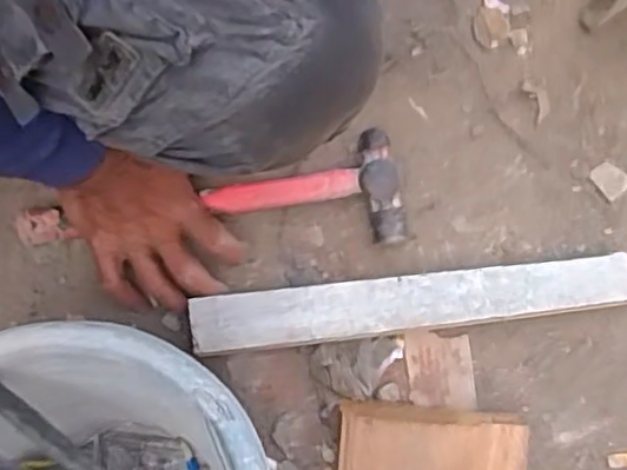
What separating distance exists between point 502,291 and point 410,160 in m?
0.139

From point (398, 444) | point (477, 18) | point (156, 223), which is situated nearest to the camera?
point (398, 444)

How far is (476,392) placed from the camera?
57.5 centimetres

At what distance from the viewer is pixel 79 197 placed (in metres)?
0.587

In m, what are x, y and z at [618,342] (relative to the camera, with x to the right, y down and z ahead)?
(0.244, 0.086, 0.574)

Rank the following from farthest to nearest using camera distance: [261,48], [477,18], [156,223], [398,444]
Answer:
[477,18] > [156,223] > [398,444] > [261,48]

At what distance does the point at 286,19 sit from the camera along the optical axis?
356 millimetres

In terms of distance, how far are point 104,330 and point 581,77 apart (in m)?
0.445

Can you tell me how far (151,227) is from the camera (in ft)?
1.895

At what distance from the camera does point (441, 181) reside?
62.3cm

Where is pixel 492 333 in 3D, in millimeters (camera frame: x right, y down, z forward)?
(144, 80, 585)

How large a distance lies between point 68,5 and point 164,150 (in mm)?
92

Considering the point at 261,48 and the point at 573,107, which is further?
the point at 573,107

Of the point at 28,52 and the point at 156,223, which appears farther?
the point at 156,223

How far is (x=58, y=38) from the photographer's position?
35.3 cm

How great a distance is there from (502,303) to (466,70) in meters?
0.206

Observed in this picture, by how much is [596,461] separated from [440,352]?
0.474ft

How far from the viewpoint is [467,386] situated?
22.69 inches

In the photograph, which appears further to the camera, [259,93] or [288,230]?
[288,230]

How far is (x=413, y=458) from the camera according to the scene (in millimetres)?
510

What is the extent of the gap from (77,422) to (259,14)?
0.355m

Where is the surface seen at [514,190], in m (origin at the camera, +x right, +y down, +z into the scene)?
(0.170, -0.038, 0.613)

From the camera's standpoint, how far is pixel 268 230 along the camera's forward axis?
2.013 feet
